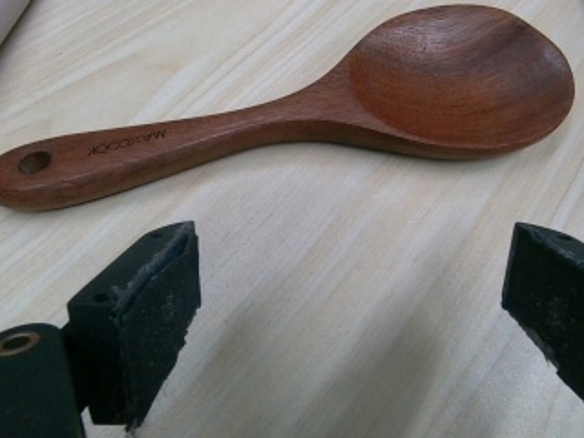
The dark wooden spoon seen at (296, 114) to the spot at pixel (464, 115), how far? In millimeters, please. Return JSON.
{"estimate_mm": 64}
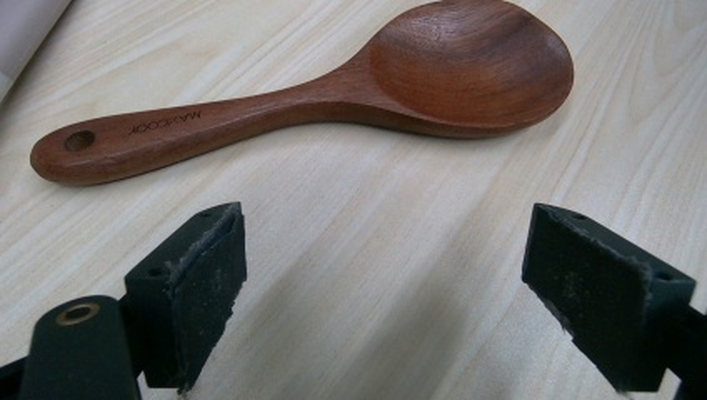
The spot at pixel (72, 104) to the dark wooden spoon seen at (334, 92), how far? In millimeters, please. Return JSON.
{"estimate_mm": 107}
